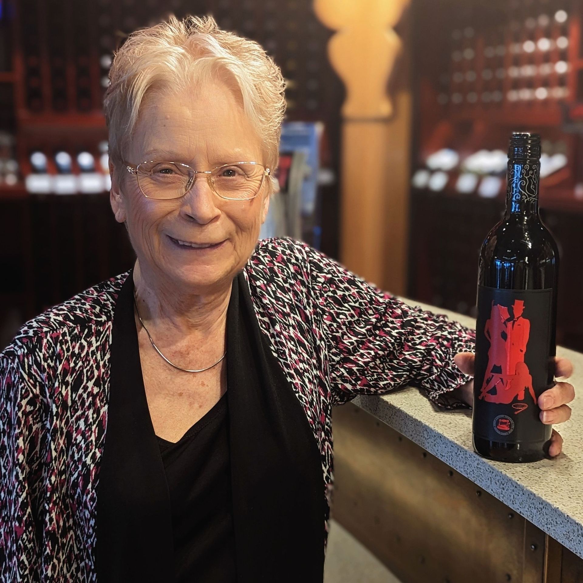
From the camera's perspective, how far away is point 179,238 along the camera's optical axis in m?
1.12

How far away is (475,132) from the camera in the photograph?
500 centimetres

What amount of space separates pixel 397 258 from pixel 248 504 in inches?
190

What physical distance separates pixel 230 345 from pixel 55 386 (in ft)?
1.04

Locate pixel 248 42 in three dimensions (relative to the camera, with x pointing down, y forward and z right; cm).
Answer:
(-45, 121, -8)

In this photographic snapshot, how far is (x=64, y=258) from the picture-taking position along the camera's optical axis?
16.4 feet

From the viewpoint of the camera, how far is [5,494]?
1057 mm

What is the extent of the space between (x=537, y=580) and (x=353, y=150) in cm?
473

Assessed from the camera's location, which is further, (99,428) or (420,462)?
(420,462)

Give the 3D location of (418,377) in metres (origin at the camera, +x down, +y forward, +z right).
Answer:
(0.17, 1.30, 0.24)

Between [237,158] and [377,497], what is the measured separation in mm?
1006

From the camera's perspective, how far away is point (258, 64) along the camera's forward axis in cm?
118

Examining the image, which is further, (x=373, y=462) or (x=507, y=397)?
(x=373, y=462)

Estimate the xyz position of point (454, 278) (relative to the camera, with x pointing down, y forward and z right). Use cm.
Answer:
(-10, 517, 125)

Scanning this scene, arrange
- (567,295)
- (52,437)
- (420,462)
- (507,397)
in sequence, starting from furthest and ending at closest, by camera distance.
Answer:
1. (567,295)
2. (420,462)
3. (52,437)
4. (507,397)

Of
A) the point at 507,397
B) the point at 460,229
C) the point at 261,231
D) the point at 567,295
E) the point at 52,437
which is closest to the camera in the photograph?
the point at 507,397

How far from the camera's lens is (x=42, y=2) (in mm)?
4668

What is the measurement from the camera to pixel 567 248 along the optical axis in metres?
4.10

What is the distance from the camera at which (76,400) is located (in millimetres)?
1105

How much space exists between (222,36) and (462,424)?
79 centimetres

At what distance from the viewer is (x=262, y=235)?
206cm

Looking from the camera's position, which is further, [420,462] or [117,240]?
[117,240]

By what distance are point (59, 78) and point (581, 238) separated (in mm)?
3697
